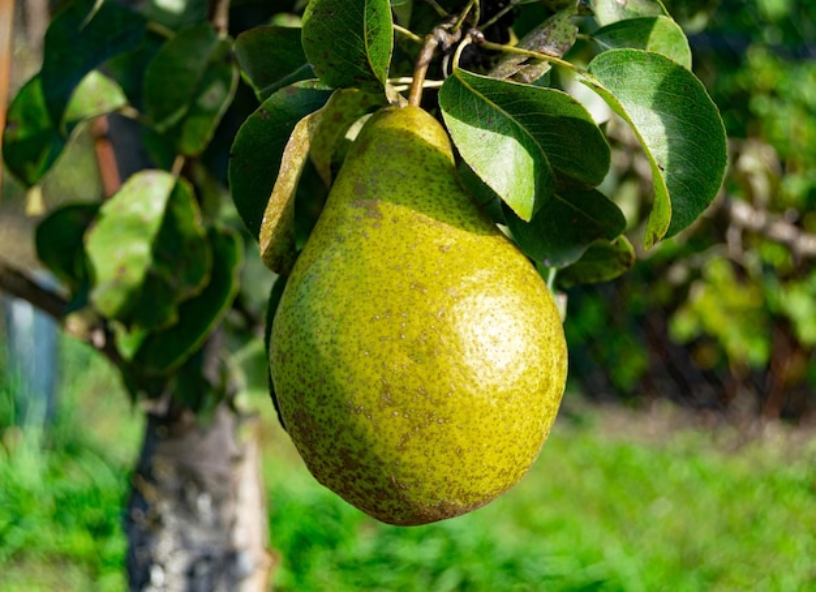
### Can you tell how far the point at (303, 290) is from the camera, in centimeters? Don't use digits.
thirty-nine centimetres

### Where along the depth axis is the pear seen at (415, 337), counting from the camera, in centimeters? Don't use digits.
thirty-seven centimetres

### Tell me the distance between the pear seen at (415, 337) and the leaf stem seen at (529, 54). Use centimeters. Don't use digits.
eight centimetres

### Estimate how far from the lens the pear stem seen at (422, 68) is. Use centimeters. Don't use digits.
forty centimetres

### I'd like the distance from the camera to the point at (666, 157). Use centimeters. Don't use digits.
thirty-nine centimetres

### Find the depth of the green leaf seen at (665, 131). Use centimeters. Don't use digits.
thirty-nine centimetres

